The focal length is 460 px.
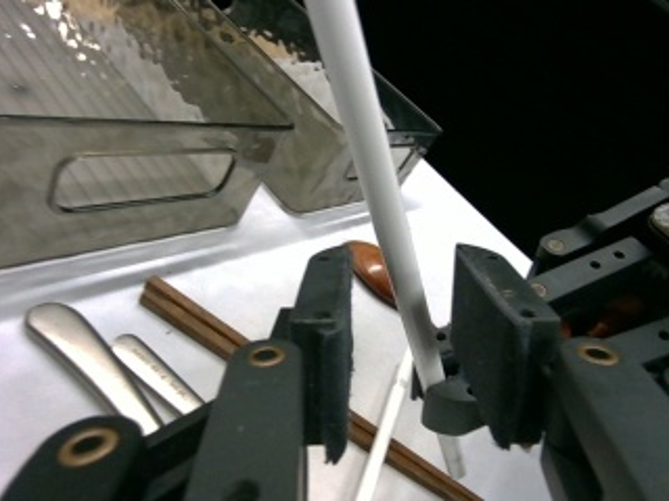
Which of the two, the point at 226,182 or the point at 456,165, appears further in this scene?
the point at 456,165

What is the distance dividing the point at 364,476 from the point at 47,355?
0.142 meters

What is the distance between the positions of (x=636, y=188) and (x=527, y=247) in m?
0.277

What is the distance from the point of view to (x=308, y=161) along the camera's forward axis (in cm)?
30.5

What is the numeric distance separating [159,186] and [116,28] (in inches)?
6.09

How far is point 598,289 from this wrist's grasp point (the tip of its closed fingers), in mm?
78

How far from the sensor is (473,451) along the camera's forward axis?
252mm

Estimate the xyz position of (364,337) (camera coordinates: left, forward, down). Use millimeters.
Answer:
(-19, 276, 53)

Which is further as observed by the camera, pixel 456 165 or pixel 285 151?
pixel 456 165

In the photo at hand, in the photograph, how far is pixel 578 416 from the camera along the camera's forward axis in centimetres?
5.8

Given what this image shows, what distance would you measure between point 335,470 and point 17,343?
0.138 meters

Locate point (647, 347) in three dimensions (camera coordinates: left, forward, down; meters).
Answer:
(-0.089, 0.123, 0.028)

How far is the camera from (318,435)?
0.251 ft

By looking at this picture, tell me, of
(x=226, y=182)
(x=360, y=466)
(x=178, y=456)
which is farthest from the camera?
(x=226, y=182)

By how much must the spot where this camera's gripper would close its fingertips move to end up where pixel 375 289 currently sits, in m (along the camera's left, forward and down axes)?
(-0.011, 0.195, 0.019)

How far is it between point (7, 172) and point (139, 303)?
0.255 ft

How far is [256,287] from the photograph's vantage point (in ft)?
0.855

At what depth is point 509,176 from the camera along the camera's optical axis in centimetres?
110.7

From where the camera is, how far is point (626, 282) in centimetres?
14.8

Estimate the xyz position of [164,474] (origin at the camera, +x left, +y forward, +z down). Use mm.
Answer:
(23, 64, 31)

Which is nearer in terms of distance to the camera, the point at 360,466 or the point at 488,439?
the point at 360,466

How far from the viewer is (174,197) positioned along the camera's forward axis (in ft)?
0.755

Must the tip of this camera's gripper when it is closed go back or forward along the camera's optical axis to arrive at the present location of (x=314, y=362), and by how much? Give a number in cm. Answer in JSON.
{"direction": "back", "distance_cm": 3.8}

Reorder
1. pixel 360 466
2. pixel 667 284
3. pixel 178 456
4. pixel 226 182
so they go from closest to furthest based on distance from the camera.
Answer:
1. pixel 178 456
2. pixel 667 284
3. pixel 360 466
4. pixel 226 182

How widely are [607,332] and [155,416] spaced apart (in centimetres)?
17.0

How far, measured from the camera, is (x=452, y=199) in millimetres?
502

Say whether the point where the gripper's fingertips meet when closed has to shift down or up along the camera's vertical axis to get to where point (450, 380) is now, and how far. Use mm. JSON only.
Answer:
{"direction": "down", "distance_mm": 29}
